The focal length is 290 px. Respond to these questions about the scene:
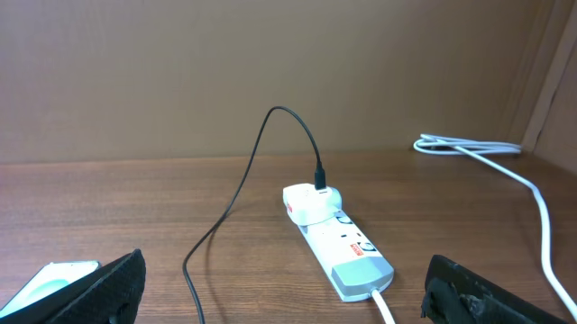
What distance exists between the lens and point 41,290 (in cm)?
31.2

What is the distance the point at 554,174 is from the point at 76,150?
0.943m

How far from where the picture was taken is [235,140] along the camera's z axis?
629 millimetres

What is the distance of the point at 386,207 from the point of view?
44.4 cm

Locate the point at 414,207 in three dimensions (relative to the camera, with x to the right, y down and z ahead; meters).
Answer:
(0.195, 0.070, 0.442)

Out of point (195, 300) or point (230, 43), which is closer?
point (195, 300)

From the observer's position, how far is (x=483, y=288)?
0.069 m

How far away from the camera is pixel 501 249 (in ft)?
1.165

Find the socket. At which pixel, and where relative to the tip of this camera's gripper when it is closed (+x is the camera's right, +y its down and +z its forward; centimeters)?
(347, 252), offset (6.9, 6.6, 22.9)

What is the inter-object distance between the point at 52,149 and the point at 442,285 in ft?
2.522

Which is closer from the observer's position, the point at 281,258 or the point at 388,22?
the point at 281,258

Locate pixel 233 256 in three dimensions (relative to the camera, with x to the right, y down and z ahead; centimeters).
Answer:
(-6.4, 11.7, 36.0)

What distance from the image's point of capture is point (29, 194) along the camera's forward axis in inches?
20.06

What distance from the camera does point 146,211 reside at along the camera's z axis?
1.486 ft

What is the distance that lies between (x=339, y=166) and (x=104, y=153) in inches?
19.83

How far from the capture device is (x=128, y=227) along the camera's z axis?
1.373ft

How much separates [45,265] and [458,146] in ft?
2.363

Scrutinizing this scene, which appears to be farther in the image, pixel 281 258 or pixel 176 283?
pixel 281 258
